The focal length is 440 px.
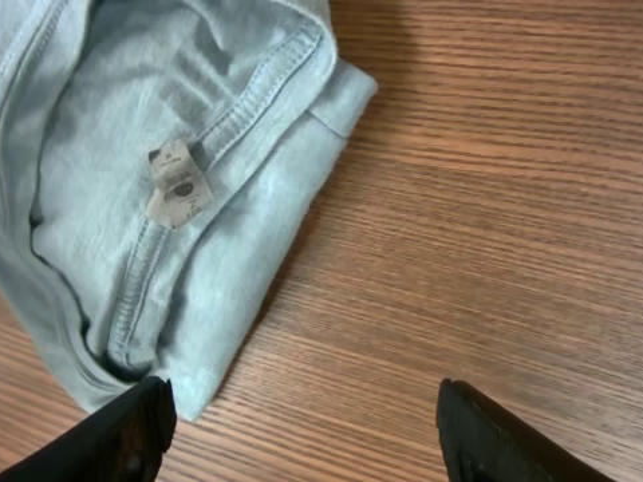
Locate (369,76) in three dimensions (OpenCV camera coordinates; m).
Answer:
(0.017, -0.058, 0.153)

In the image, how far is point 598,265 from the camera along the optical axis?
6.09 inches

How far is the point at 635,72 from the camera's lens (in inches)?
5.50

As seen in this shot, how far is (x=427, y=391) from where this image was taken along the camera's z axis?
0.184 meters

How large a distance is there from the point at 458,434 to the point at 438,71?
122 mm

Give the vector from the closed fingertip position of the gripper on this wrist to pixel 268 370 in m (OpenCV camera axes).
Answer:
(-0.021, 0.026, 0.109)

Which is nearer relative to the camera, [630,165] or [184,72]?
[630,165]

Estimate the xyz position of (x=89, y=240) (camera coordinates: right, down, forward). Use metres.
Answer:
(-0.108, 0.000, 0.197)

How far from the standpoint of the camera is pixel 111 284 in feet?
0.631

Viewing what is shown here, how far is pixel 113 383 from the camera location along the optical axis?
204 millimetres

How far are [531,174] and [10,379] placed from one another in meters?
0.308

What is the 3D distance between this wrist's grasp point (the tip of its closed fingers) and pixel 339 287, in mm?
92

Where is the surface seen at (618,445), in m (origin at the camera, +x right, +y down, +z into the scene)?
(0.111, 0.076, 0.166)

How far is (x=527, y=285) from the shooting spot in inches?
6.41

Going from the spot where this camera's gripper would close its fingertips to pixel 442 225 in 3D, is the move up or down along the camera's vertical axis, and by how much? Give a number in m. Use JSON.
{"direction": "up", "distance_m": 0.040}

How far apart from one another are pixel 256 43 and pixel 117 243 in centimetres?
10.5

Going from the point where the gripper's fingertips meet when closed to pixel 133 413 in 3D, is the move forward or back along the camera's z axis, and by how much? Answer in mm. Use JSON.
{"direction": "back", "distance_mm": 21}

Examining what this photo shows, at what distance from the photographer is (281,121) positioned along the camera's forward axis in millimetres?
161

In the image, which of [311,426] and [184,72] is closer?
[184,72]

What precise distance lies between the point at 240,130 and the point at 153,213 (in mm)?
52

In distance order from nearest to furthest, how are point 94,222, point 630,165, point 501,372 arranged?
1. point 630,165
2. point 501,372
3. point 94,222

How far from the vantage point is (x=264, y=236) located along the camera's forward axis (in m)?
0.174

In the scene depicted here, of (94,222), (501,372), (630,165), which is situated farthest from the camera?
(94,222)

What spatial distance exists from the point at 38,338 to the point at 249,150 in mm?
159

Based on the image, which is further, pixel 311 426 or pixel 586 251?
pixel 311 426

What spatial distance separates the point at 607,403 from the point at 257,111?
0.558 ft

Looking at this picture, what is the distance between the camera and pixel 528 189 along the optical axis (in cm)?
15.6
